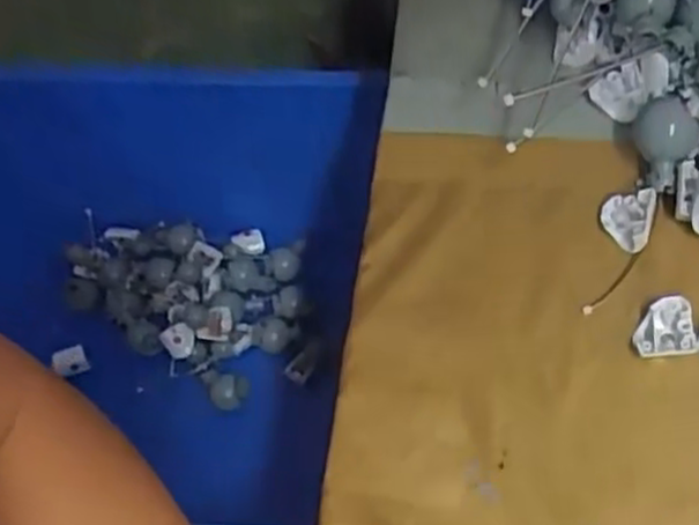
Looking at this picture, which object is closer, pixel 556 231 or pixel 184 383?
pixel 556 231

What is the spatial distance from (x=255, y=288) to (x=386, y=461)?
0.555 metres

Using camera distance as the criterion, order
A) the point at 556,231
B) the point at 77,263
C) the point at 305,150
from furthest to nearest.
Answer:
the point at 77,263, the point at 305,150, the point at 556,231

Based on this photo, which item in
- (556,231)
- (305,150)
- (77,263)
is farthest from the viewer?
(77,263)

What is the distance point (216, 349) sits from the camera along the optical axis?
3.113 ft

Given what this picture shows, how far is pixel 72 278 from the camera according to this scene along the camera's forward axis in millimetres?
1088

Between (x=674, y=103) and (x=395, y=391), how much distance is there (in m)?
0.225

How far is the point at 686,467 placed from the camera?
0.402m

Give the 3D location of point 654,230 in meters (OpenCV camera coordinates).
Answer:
(0.168, -0.018, 0.471)

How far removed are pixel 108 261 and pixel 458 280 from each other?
25.49 inches

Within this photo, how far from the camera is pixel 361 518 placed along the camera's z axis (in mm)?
429

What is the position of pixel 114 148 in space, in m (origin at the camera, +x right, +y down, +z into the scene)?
(-0.232, -0.114, 1.003)

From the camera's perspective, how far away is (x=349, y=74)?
2.676ft

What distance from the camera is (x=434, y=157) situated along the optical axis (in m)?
0.549

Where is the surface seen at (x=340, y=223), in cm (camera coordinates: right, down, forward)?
(-0.4, -3.9, 97.3)

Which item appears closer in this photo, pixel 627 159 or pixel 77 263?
pixel 627 159

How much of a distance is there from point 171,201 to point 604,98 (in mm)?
610

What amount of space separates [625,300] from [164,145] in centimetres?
62.6

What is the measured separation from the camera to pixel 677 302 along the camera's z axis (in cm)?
43.9

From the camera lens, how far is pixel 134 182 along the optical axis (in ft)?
3.373

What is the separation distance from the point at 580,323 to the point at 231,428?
0.539 meters

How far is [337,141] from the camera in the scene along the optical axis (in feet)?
2.885

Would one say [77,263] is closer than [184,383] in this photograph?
No
